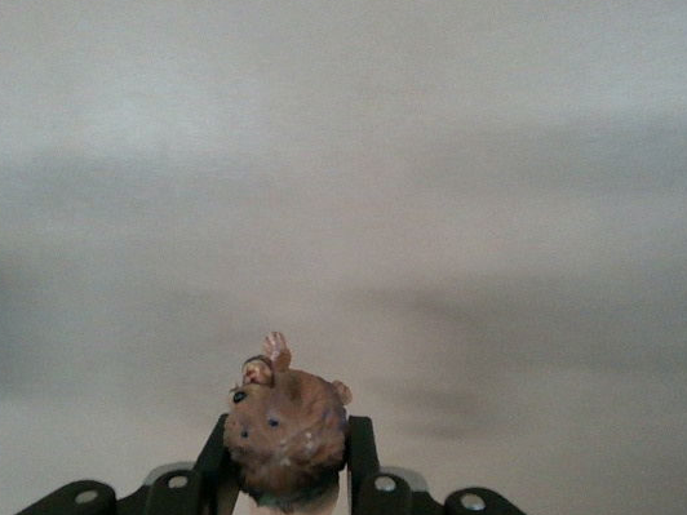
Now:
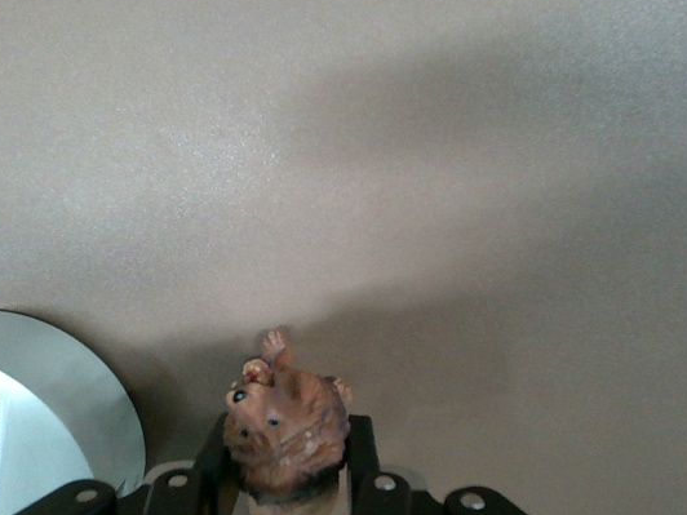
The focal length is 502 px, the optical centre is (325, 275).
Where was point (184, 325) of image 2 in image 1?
out of view
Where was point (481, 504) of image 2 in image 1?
on the gripper
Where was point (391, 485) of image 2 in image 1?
on the gripper
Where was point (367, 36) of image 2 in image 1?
[21, 35]
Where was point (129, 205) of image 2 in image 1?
out of view
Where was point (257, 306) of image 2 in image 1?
out of view
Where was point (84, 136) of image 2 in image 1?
out of view
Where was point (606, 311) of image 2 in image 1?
[158, 246]
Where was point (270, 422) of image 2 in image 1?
moved
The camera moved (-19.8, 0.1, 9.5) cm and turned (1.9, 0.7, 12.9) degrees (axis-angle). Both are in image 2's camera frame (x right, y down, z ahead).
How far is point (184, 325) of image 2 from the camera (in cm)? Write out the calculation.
Match in image 1: out of view, so can't triangulate
Depth by eye ≈ 19.5 cm
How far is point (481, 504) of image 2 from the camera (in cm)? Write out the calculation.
Match in image 1: it moves with the camera, so can't triangulate
Depth by eye ≈ 10.7 cm
